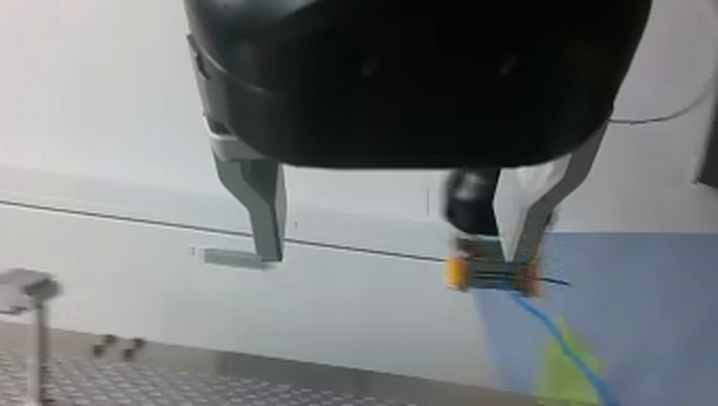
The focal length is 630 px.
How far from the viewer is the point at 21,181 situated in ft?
4.099

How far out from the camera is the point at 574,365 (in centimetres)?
69.0

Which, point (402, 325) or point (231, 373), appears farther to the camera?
point (402, 325)

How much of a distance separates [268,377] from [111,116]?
35.75 inches

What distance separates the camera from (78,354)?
60.9 centimetres

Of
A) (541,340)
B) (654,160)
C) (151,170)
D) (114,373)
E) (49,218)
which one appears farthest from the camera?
(151,170)

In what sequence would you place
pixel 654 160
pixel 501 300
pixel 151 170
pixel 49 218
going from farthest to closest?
pixel 151 170
pixel 654 160
pixel 49 218
pixel 501 300

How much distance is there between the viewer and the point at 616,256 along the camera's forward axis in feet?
3.466

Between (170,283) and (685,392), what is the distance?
2.683 feet

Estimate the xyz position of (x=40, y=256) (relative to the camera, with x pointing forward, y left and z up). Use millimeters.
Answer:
(1122, 567, -95)

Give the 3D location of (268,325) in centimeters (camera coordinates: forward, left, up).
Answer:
(113.6, 16.2, -22.1)

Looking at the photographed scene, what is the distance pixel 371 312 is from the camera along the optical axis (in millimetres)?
1126

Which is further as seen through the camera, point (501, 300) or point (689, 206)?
point (689, 206)

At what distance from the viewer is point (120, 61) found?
1.314 meters

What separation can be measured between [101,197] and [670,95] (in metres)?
1.097

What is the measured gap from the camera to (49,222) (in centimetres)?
111.1

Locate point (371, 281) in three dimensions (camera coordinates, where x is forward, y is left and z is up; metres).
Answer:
(1.119, -0.022, -0.139)

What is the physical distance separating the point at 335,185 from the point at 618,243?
22.22 inches

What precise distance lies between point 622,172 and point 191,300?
861 mm

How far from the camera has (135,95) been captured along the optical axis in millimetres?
1326

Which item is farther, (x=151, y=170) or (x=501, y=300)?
(x=151, y=170)

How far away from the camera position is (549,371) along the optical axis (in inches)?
26.82

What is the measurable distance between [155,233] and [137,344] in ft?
1.610
